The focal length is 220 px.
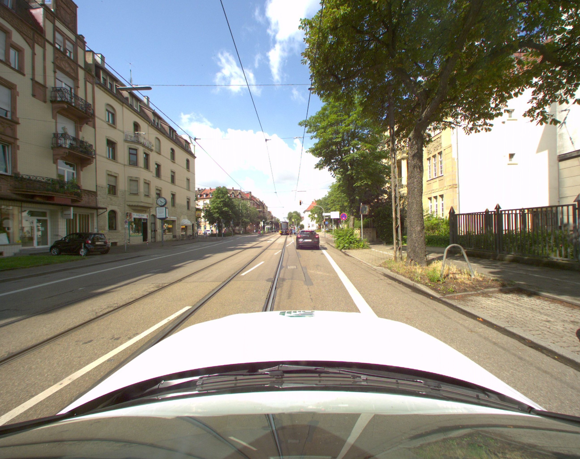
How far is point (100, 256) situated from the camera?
47.6 feet

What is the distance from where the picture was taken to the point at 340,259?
36.6 ft

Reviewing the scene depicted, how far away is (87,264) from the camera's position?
11470 millimetres

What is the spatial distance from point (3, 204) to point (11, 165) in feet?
8.70

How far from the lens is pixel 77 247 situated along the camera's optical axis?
47.0 feet

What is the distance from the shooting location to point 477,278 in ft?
18.9

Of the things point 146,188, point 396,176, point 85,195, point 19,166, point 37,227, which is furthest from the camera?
point 146,188

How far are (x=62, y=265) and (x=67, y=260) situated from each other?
101cm

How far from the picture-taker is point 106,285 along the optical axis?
6.38 metres

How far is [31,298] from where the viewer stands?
17.6 ft

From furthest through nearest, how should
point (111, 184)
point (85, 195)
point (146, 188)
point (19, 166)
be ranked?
point (146, 188) > point (111, 184) > point (85, 195) > point (19, 166)

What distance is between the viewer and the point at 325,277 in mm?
6952

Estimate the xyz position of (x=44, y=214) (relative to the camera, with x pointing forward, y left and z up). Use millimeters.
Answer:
(16605, 19103, 1043)

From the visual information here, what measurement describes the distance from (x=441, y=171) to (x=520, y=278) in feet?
59.1

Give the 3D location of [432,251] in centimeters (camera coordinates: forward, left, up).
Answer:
(1262, -806, -134)

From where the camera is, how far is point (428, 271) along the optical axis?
5.99m

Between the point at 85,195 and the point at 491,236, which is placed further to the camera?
the point at 85,195

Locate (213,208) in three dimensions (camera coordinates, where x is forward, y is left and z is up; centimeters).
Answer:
(5758, 2127, 525)

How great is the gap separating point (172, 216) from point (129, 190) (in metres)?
9.58

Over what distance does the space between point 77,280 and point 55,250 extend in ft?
36.0

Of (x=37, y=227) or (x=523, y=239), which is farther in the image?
(x=37, y=227)

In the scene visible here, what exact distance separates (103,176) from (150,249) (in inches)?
323

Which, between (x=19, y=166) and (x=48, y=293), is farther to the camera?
(x=19, y=166)
